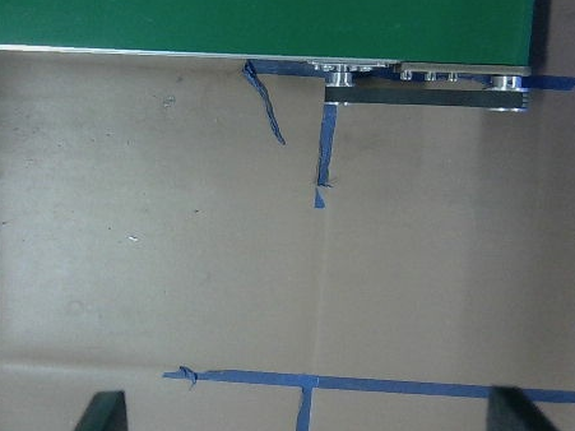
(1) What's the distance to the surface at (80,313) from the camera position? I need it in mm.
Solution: 460mm
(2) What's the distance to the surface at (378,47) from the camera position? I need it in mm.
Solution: 357mm
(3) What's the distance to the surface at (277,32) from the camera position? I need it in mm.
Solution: 355mm
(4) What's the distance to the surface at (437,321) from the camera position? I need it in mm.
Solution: 469mm
